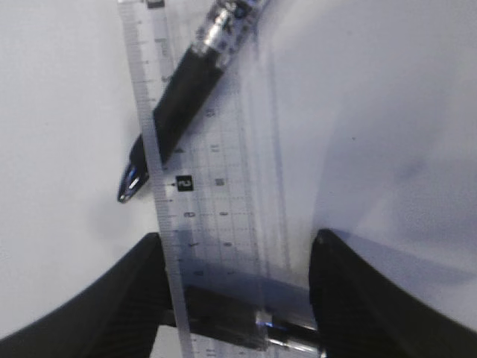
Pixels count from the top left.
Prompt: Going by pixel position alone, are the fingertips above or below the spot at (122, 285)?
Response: above

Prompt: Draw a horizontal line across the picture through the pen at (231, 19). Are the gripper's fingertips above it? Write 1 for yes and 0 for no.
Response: 0

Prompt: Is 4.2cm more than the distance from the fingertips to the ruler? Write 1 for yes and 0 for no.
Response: 1

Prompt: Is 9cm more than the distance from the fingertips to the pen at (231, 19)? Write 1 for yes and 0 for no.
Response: 1

